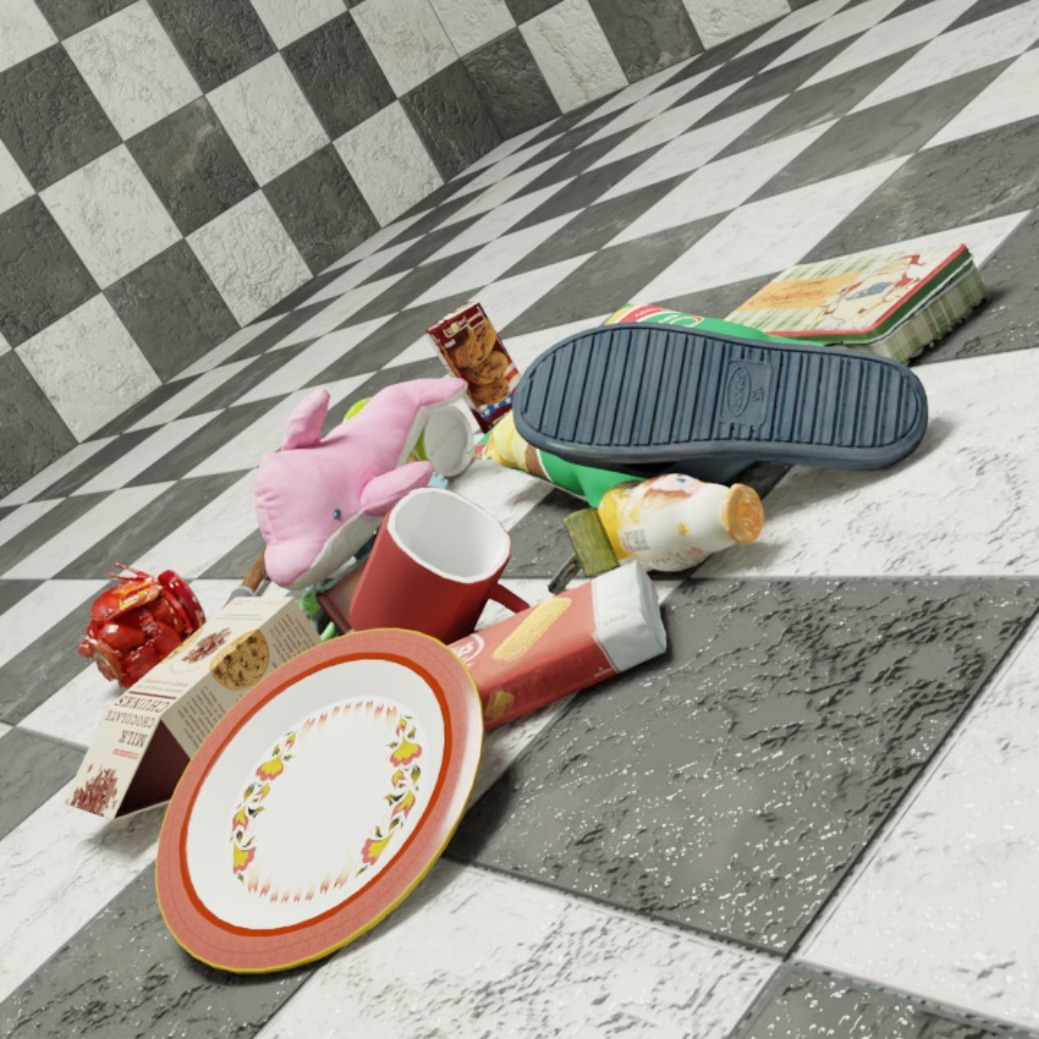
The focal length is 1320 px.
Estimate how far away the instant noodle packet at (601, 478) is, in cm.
103.2
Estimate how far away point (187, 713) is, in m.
0.964
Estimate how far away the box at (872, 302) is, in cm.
103.4
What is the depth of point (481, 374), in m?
1.220
